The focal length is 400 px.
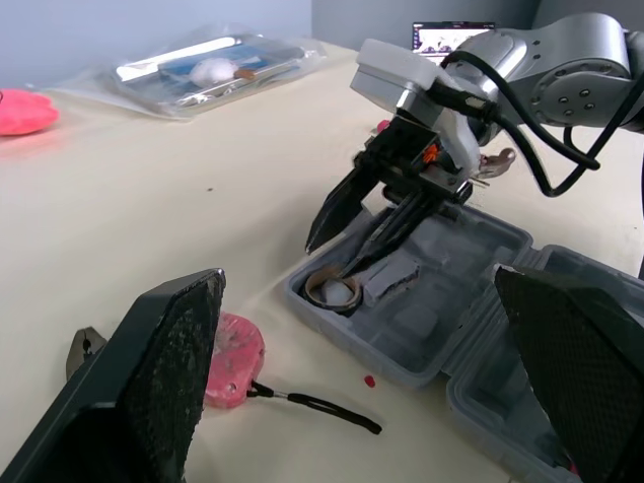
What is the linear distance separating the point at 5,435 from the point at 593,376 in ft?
0.82

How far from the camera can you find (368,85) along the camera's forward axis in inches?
8.82

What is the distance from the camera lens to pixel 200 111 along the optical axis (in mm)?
548

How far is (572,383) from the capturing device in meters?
0.07

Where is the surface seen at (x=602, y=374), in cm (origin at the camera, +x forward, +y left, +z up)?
(6.4, -4.6, -2.2)

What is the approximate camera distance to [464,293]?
28.3cm

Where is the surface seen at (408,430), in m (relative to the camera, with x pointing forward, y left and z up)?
(0.208, -0.045, -0.099)

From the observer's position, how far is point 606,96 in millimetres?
242

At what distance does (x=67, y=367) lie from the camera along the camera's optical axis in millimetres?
223

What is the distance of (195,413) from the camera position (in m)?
0.08

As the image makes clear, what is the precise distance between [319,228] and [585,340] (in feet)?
0.75

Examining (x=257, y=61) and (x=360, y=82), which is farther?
(x=257, y=61)

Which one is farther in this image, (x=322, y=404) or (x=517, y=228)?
(x=517, y=228)

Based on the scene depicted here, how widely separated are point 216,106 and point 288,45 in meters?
0.24

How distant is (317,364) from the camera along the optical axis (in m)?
0.24

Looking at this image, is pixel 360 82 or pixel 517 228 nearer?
pixel 360 82

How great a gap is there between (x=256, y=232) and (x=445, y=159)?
163 millimetres

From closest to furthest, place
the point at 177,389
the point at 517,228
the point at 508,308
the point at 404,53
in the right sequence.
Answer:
the point at 177,389, the point at 508,308, the point at 404,53, the point at 517,228

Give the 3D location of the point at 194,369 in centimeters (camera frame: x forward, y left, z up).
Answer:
(7.9, 2.5, -2.6)

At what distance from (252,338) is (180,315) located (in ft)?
0.56

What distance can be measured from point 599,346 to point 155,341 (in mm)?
72

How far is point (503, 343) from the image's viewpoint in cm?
24.8

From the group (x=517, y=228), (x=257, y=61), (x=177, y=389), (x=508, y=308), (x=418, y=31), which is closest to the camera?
(x=177, y=389)
